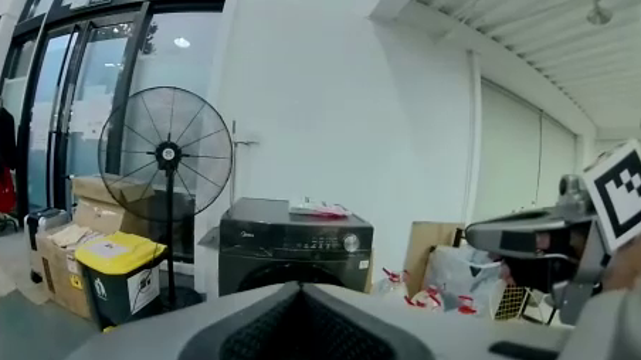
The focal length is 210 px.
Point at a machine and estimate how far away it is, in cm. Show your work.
Location: (294, 238)
Endpoints: (216, 246), (372, 243)
Apparent span = sqrt((372 - 216)**2 + (246 - 243)**2) = 156 px
Actual span ~ 60.6 cm
Distance = focal length * actual span / apparent span = 210 * 60.6 / 156 = 81.6 cm
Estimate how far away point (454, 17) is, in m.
1.50
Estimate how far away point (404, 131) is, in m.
1.61
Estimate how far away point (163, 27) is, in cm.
166.2
